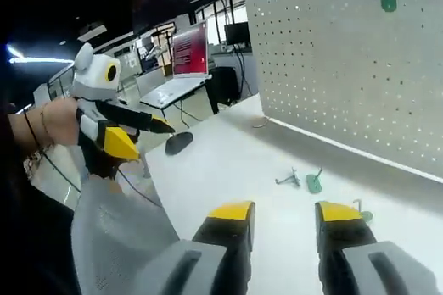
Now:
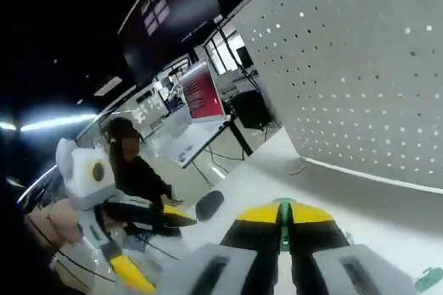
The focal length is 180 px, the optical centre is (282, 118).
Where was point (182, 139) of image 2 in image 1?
[163, 87]
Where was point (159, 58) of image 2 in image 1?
[161, 13]
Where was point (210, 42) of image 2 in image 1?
[200, 13]
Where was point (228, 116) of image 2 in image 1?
[210, 75]
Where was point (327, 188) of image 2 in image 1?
[282, 140]
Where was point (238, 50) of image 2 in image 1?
[225, 26]
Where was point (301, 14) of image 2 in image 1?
[297, 8]
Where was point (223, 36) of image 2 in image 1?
[215, 10]
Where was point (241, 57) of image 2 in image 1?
[228, 33]
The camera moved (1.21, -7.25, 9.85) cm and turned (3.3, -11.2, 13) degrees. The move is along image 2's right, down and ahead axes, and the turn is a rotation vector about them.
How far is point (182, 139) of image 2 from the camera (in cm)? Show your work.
In image 1: (163, 87)
Lens distortion: too large to triangulate
Depth by eye ~ 71.4 cm
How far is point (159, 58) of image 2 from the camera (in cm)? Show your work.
In image 1: (161, 13)
Lens distortion: too large to triangulate
Depth by eye ~ 55.5 cm
